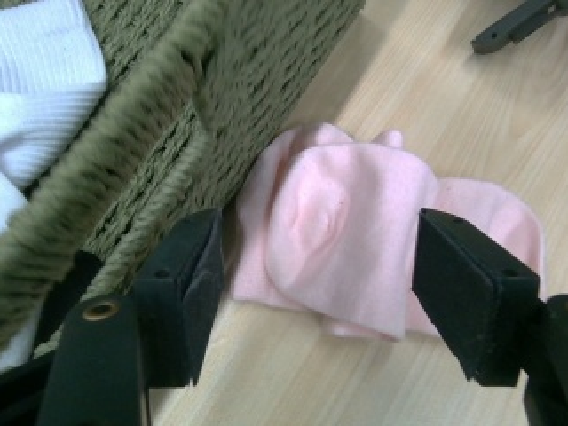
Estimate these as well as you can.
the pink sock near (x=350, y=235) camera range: 6.8 in
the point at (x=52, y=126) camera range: 6.8 in
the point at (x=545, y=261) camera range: 8.0 in
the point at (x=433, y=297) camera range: 3.6 in
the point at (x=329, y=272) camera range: 6.7 in
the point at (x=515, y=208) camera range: 7.8 in
